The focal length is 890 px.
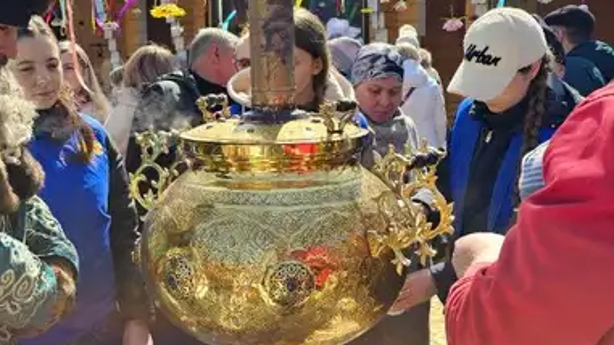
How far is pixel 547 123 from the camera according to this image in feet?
8.29

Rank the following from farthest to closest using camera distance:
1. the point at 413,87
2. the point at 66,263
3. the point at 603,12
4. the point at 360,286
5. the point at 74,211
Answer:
the point at 603,12
the point at 413,87
the point at 74,211
the point at 66,263
the point at 360,286

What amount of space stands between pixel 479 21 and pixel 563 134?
1.64 meters

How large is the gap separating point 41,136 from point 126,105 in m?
1.91

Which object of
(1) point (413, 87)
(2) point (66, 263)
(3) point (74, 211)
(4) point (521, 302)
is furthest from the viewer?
(1) point (413, 87)

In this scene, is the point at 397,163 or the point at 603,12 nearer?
the point at 397,163

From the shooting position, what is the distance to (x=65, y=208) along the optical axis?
7.75 ft

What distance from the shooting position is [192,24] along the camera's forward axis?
1244cm

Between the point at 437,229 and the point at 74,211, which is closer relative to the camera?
the point at 437,229

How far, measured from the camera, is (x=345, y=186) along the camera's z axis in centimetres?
152

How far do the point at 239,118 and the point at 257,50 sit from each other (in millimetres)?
141

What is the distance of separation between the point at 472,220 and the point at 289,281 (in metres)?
1.35

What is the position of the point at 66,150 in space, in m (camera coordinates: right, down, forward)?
(-0.64, -0.06, 2.38)

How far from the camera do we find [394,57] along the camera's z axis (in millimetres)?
3756

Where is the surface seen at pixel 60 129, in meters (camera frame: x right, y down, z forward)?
(-0.66, -0.11, 2.37)

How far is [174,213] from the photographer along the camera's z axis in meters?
1.53

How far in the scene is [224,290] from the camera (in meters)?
1.46

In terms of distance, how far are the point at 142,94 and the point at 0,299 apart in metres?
2.17

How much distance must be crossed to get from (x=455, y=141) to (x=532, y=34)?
447 millimetres

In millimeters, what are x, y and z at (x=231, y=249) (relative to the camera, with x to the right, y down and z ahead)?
(-122, 123, 1434)

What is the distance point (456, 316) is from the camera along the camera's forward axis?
44.7 inches

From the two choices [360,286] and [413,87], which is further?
[413,87]

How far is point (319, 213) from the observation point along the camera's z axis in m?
1.46
